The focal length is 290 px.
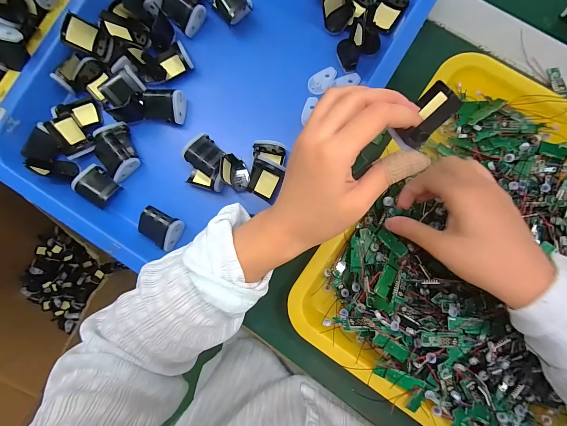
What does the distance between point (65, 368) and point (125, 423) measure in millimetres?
67

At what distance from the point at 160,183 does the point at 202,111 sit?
0.097m

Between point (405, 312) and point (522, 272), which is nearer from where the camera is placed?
point (522, 272)

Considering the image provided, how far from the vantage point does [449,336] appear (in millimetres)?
245

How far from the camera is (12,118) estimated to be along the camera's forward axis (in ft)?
1.006

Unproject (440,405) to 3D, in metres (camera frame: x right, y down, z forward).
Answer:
(0.142, 0.175, 0.264)

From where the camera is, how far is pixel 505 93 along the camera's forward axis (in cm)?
28.9

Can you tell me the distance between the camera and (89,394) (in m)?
0.203

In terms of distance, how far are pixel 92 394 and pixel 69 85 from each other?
1.010 ft

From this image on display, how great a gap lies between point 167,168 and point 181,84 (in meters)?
0.099

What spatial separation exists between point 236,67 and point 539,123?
33.0 cm

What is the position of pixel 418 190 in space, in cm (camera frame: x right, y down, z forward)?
(11.6, -1.9, 24.6)

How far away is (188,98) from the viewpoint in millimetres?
330

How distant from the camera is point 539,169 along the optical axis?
27.9cm

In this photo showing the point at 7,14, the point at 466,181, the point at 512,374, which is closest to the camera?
the point at 466,181

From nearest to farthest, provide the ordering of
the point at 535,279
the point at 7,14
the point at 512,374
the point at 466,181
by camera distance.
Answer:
the point at 535,279 < the point at 466,181 < the point at 512,374 < the point at 7,14

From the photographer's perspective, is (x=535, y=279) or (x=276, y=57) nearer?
(x=535, y=279)

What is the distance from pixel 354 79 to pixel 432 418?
0.336 m

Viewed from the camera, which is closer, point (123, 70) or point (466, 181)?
point (466, 181)

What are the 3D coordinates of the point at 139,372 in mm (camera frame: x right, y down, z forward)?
(-111, 122, 223)

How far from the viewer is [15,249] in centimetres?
87.5

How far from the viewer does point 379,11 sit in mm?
314

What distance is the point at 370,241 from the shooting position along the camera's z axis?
284mm
